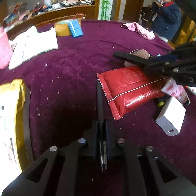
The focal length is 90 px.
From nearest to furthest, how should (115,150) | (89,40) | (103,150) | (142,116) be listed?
(115,150)
(103,150)
(142,116)
(89,40)

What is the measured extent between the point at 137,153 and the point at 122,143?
1.7 centimetres

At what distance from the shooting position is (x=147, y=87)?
0.441 ft

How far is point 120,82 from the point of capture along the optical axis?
5.50 inches

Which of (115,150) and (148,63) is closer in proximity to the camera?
(115,150)

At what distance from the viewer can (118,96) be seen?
130 mm

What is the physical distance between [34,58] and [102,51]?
0.197 m

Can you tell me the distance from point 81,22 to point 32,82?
445 millimetres

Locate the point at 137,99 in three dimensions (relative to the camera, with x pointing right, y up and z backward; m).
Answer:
(0.057, -0.002, -0.128)

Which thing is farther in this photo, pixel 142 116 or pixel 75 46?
pixel 75 46

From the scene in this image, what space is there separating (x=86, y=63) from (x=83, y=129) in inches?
5.56

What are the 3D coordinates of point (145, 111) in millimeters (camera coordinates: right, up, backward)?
(84, -23, -147)

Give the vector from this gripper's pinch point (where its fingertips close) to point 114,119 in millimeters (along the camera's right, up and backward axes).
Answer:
(20, 5, -4)

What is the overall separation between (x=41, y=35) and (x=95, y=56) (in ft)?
0.902

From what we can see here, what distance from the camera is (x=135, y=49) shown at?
9.88 inches

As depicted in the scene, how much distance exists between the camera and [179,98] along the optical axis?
124 millimetres

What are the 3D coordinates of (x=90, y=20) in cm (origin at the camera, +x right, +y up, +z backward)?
(-4.8, 44.3, -39.7)

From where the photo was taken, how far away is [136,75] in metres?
0.145

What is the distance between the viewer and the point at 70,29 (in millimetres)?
246

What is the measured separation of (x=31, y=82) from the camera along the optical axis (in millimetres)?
161

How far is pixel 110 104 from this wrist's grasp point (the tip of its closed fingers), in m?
0.031

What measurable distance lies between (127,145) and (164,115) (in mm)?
93

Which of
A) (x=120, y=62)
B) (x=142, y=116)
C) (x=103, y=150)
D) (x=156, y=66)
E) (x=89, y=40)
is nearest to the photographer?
(x=103, y=150)

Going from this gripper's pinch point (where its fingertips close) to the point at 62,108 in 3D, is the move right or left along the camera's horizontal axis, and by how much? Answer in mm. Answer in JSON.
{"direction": "left", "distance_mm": 61}

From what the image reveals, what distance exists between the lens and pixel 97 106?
129mm

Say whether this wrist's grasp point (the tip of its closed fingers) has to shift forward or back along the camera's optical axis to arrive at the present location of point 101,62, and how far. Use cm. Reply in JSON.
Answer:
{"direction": "forward", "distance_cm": 7.1}
